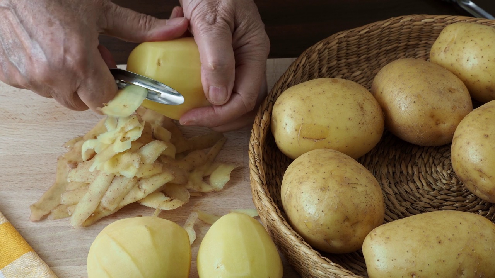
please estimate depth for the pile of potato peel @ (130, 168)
Estimated at 535mm.

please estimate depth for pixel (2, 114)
Estimated at 624mm.

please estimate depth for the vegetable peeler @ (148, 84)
Estimated at 518mm.

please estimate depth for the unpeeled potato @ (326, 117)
Estimated at 516mm.

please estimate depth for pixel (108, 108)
Estimated at 526mm.

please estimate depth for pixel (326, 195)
Estimated at 465mm.

